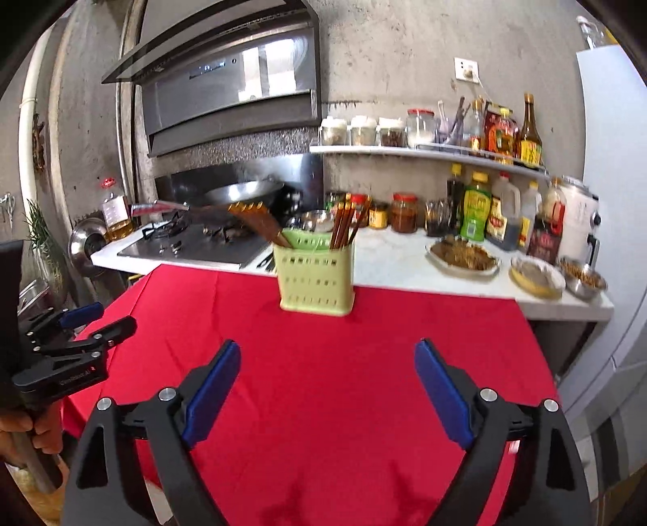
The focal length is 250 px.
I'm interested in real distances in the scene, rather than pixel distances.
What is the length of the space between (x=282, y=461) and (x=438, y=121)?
2.884ft

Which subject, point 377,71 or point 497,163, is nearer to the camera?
point 497,163

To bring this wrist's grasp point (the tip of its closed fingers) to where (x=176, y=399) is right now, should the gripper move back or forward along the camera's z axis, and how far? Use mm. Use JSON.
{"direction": "back", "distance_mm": 65}

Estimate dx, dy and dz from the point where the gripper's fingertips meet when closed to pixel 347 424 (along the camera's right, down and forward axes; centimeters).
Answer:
(2.5, 15.0, 14.5)

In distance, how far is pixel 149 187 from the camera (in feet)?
3.559

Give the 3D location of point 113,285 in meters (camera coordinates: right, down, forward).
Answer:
(-1.139, 0.052, 0.969)

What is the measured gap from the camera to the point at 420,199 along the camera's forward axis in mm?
825

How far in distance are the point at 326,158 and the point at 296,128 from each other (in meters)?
0.165

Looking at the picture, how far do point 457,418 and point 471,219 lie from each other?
0.854m

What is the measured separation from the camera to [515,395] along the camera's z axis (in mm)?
264

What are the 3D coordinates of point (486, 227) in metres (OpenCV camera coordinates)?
(0.573, -0.175, 0.749)

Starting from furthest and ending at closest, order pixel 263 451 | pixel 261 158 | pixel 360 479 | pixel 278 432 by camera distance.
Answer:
pixel 261 158 > pixel 278 432 > pixel 263 451 > pixel 360 479

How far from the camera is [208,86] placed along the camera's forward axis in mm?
698

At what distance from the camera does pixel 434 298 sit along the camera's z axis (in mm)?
491

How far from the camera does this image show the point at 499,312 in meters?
0.431

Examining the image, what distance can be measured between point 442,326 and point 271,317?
322 mm

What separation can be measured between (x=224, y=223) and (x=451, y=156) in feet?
2.373

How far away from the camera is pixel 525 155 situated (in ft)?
1.744

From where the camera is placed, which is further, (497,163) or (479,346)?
(497,163)

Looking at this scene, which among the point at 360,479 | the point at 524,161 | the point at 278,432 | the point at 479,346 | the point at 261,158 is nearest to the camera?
the point at 360,479

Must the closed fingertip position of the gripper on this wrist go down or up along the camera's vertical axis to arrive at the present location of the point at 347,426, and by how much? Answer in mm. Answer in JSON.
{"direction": "down", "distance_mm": 152}

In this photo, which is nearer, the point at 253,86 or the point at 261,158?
the point at 253,86

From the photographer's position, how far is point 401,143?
26.24 inches

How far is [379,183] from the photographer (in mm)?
837

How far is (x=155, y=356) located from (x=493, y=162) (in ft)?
3.208

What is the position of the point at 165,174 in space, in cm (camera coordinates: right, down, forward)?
(-84.1, -52.6, 102.2)

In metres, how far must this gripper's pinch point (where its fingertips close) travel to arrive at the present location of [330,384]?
0.234
